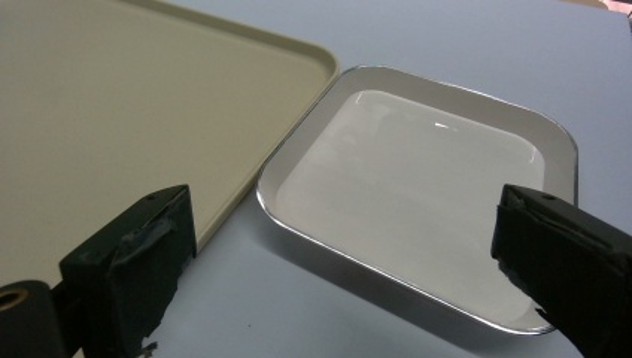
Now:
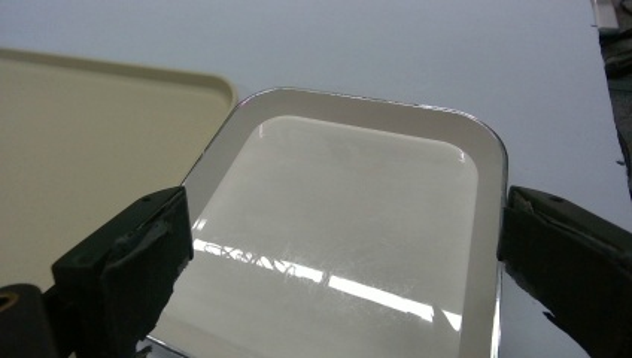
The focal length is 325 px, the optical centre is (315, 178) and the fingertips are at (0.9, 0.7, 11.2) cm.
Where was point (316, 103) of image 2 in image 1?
[408, 84]
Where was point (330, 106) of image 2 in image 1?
[419, 89]
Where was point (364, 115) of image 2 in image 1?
[449, 101]
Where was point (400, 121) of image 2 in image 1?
[480, 111]
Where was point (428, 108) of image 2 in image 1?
[507, 103]
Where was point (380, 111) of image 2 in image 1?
[464, 99]
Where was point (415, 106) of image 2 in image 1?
[496, 99]
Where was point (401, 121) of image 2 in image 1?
[481, 111]
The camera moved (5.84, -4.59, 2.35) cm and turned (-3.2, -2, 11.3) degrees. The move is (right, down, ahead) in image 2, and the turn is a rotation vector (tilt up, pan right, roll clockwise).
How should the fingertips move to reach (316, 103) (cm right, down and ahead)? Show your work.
Match in image 1: (408, 84)
Lens distortion: small
Without the rotation = (408, 84) rotated by (3.2, 2, -11.3) degrees = (400, 45)
Shift in x = 400 - 316 = 84 px
Pixels from centre = 400 - 315 = 85 px
Depth = (focal length * move right - pixels from centre * move ahead) / shift = (325 * 5.84 - 85 * 2.35) / 84 = (1898 - 199.75) / 84 = 1698.25 / 84 = 20.2 cm
Right of the camera = (x - centre x) * depth / focal length = (316 - 315) * 20.2 / 325 = 0.1 cm
Down from the camera = (y - centre y) * depth / focal length = (103 - 178) * 20.2 / 325 = -4.7 cm
Offset = (right, down, depth) - fingertips = (0.1, -4.7, 20.2) - (0.9, 0.7, 11.2) = (-0.8, -5.4, 9.0) cm
Between the fingers? no
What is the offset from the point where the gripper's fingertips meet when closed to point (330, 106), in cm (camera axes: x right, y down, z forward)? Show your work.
Match in image 1: (419, 89)
Lens distortion: small
Without the rotation = (419, 89) rotated by (3.2, 2, -11.3) degrees = (412, 48)
Shift in x = 412 - 330 = 82 px
Pixels from centre = 412 - 315 = 97 px
Depth = (focal length * move right - pixels from centre * move ahead) / shift = (325 * 5.84 - 97 * 2.35) / 82 = (1898 - 227.95) / 82 = 1670.05 / 82 = 20.4 cm
Right of the camera = (x - centre x) * depth / focal length = (330 - 315) * 20.4 / 325 = 0.9 cm
Down from the camera = (y - centre y) * depth / focal length = (106 - 178) * 20.4 / 325 = -4.5 cm
Offset = (right, down, depth) - fingertips = (0.9, -4.5, 20.4) - (0.9, 0.7, 11.2) = (0.0, -5.2, 9.2) cm
Between the fingers? no
